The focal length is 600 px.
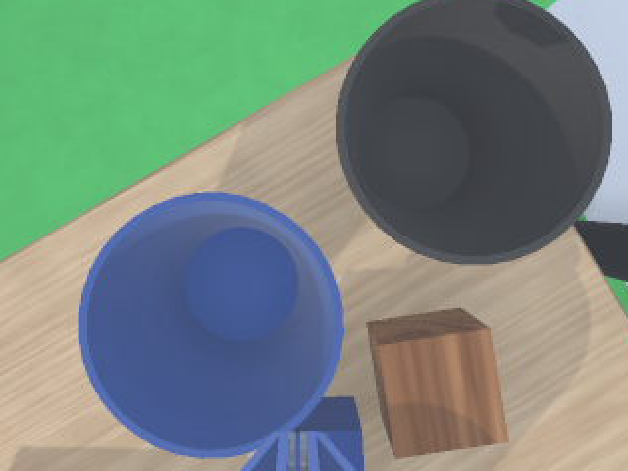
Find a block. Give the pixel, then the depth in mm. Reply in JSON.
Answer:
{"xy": [436, 382], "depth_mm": 263}

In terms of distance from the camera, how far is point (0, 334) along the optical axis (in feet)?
1.011

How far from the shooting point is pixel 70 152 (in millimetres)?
1144

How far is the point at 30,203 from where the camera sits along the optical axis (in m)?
1.150

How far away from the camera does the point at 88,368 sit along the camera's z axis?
0.207 m

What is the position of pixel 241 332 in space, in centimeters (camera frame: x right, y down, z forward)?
(-3.7, 4.8, 30.6)

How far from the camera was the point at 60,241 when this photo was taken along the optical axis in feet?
1.001

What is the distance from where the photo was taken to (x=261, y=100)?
3.750 ft

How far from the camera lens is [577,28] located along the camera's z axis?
2.702ft

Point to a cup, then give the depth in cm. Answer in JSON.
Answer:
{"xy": [211, 324], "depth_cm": 30.5}

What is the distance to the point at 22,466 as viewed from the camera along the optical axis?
313 mm
